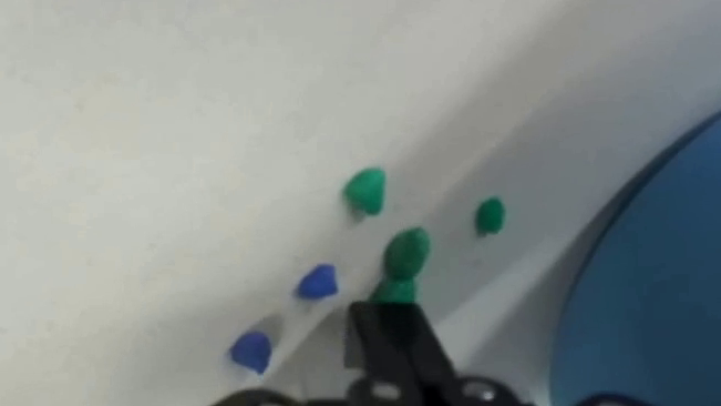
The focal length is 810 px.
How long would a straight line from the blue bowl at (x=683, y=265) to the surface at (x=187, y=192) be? 9.3 cm
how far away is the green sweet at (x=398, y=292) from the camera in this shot 17.5 cm
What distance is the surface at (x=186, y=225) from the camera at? 14.2 cm
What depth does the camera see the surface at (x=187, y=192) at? 13.9 cm
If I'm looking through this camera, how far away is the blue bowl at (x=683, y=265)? 16.1 cm
